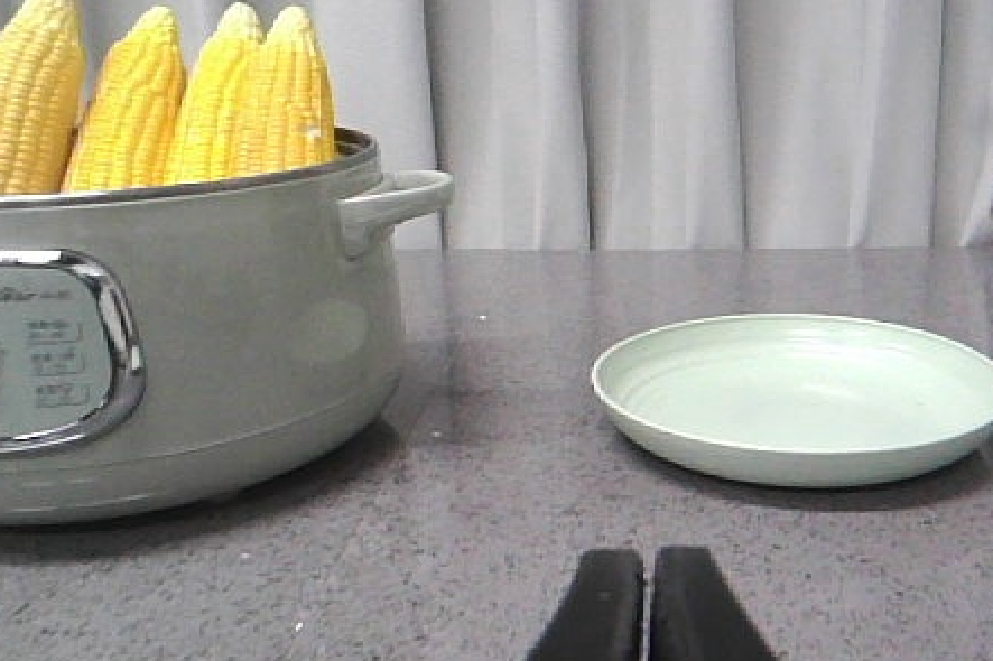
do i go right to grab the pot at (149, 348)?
no
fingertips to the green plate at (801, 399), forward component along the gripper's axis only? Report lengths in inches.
approximately 16 in
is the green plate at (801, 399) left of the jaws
no
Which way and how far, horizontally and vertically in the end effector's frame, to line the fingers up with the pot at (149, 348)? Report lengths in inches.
left: 7 in / down: 3 in
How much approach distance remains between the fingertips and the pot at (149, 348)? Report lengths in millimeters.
approximately 280 mm
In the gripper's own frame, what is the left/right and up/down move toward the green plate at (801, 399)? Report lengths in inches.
right: 3 in / down: 6 in
